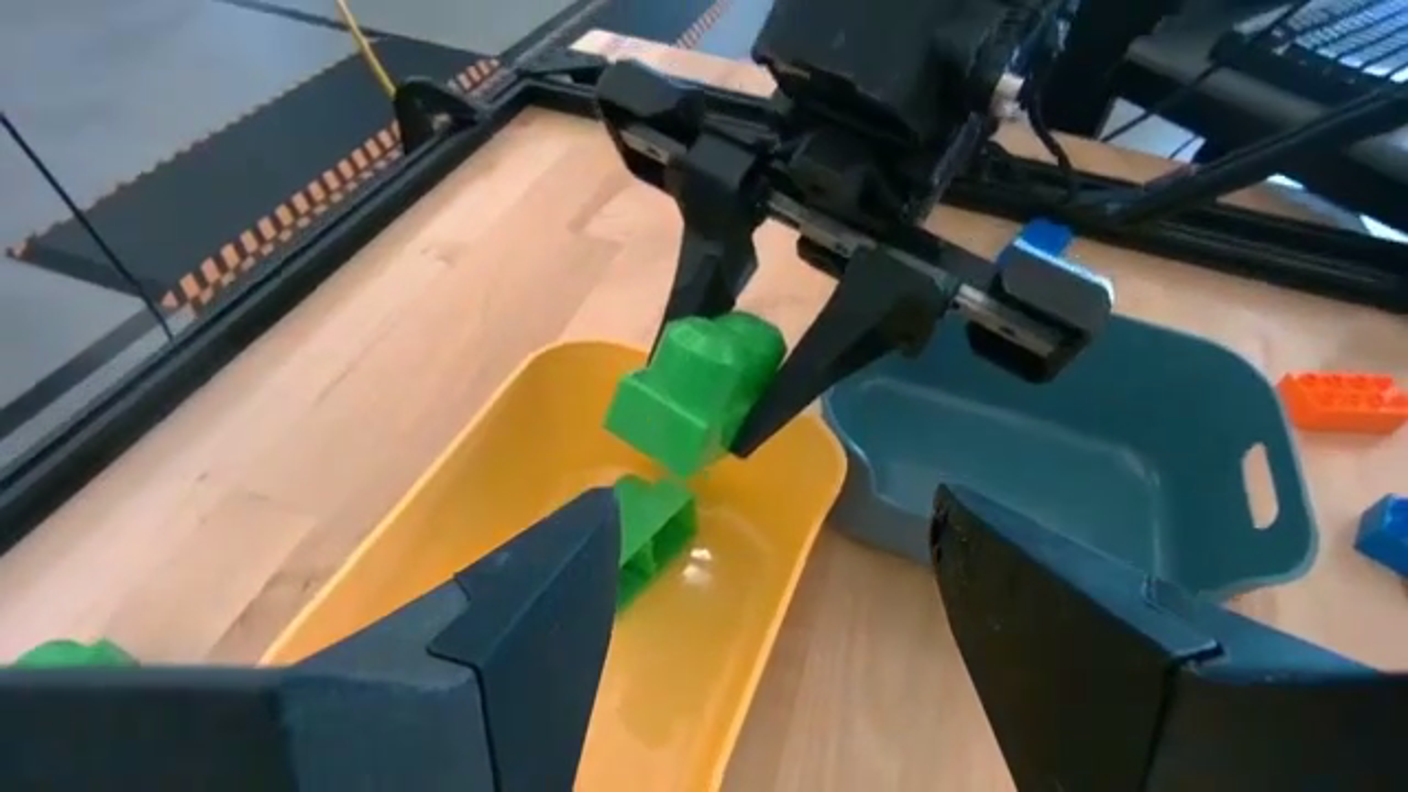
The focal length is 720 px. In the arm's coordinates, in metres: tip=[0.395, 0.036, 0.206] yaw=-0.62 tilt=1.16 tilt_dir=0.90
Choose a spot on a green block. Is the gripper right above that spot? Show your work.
Green block: at (694, 392)
Going straight down, the gripper lands: below the image
Gap right in the image: about -0.010 m
Gap up in the image: about 0.093 m
Image right, in the arm's axes = (cos(yaw), sin(yaw)) = (cos(-0.62), sin(-0.62)) = (0.814, -0.581)
Image up, in the arm's axes = (-sin(yaw), cos(yaw)) = (0.581, 0.814)
Move = gap right * image right + gap up * image up = -0.010 * (0.814, -0.581) + 0.093 * (0.581, 0.814) = (0.046, 0.082) m
New position = tip + move = (0.395, 0.036) + (0.046, 0.082) = (0.441, 0.118) m
Distance to move = sqrt(0.046^2 + 0.082^2) = 0.094 m
Lined up (within 0.02 m)? 0.094 >= 0.02, so no
